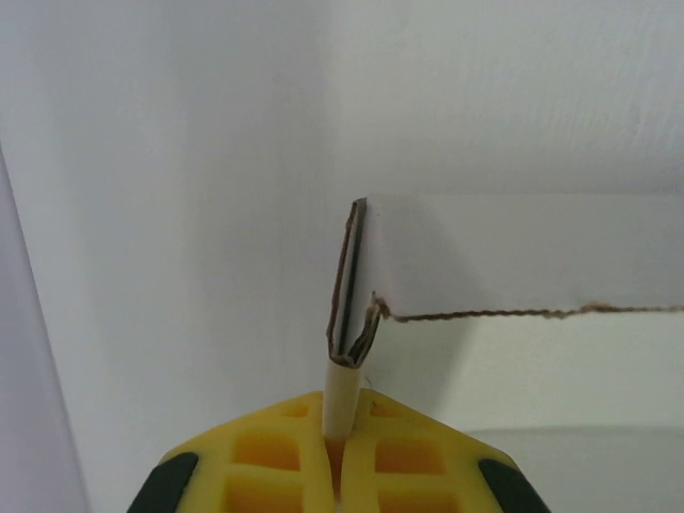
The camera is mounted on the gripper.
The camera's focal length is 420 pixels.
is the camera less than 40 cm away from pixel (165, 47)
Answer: Yes.
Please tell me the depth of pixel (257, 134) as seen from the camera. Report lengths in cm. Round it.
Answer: I'd say 21 cm.
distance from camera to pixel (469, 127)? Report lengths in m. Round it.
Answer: About 0.17 m from the camera.
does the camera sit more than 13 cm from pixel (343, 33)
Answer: Yes.
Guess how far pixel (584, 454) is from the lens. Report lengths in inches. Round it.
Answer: 7 in from the camera.
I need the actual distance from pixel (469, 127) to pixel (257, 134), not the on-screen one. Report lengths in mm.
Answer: Estimated: 106 mm.
